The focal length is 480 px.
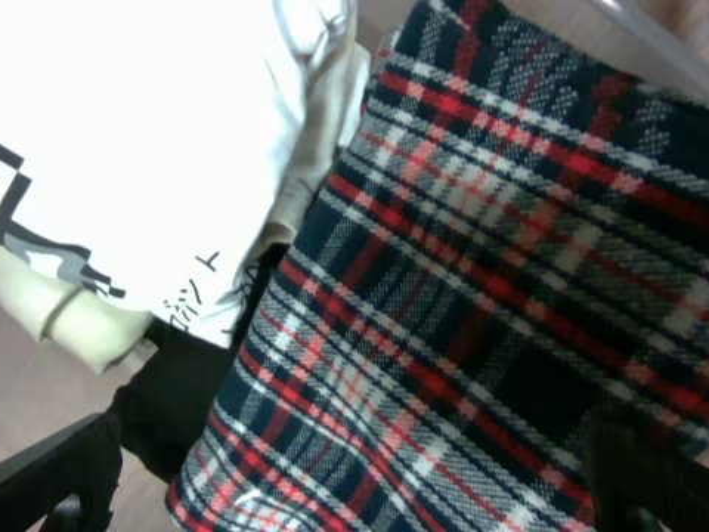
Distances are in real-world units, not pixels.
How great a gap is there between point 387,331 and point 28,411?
277 millimetres

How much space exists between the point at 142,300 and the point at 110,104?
3.09 inches

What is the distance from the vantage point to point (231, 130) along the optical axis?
0.183 meters

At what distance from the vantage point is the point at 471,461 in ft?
0.434

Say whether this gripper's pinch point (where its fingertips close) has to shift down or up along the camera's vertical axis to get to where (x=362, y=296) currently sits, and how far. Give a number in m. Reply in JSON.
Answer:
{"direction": "up", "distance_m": 0.025}

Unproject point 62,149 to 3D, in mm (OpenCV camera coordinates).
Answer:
(-114, -45, 187)

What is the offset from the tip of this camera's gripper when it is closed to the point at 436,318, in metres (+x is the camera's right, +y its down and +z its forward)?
(0.024, -0.019, 0.044)

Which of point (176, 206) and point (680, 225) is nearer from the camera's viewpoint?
point (680, 225)

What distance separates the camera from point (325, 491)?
159 millimetres

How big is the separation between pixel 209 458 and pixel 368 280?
0.091m

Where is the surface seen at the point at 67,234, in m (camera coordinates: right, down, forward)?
(-0.115, -0.013, 0.191)

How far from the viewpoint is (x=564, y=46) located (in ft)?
0.399

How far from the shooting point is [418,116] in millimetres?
141

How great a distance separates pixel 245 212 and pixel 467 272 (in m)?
0.094

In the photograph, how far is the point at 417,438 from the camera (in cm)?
14.0

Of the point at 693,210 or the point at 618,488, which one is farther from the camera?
the point at 693,210

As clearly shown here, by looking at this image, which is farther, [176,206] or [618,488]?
[176,206]

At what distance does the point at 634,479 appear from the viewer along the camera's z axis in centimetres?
7.8

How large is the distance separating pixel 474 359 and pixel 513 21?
91 millimetres

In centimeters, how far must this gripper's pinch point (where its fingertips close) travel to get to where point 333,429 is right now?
6.5

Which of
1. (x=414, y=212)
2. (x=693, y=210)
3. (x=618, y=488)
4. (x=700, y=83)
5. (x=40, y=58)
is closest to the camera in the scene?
(x=618, y=488)

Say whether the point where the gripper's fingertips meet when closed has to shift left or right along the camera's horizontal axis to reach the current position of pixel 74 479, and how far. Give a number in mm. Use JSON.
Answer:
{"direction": "left", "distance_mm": 46}

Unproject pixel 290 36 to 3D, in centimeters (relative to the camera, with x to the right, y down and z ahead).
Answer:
(-2.4, -8.5, 17.6)

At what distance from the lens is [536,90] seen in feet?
0.408

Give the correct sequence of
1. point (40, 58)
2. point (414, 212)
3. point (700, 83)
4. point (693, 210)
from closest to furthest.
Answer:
point (693, 210) → point (414, 212) → point (40, 58) → point (700, 83)

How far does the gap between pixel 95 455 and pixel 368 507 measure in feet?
0.310

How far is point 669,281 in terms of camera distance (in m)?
0.112
